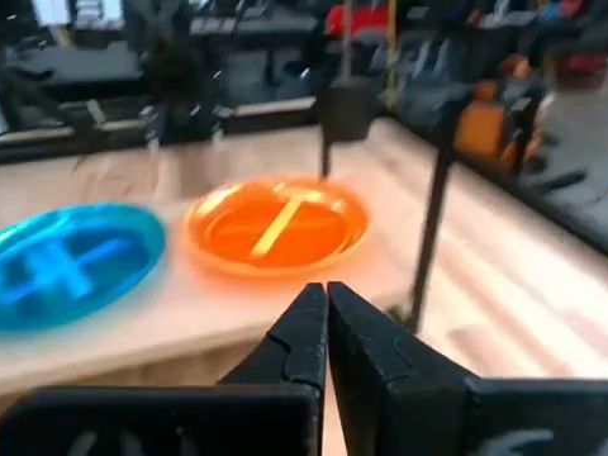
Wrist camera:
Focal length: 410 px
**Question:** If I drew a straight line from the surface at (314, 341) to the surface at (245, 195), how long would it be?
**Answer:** It's about 33.5 cm.

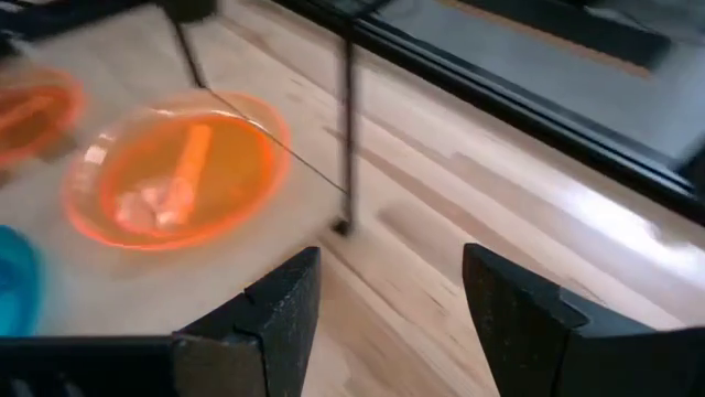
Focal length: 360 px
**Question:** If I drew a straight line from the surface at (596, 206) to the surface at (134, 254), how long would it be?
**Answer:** It's about 35.8 cm.

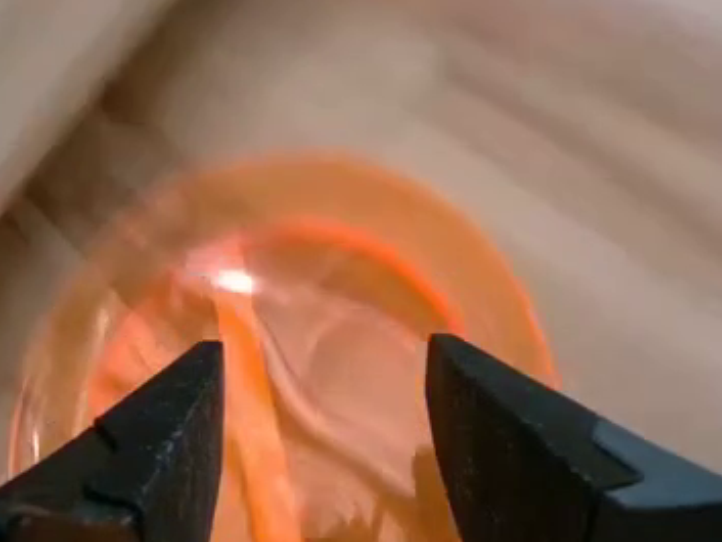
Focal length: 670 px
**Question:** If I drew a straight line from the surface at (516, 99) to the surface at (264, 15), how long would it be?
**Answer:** It's about 10.0 cm.

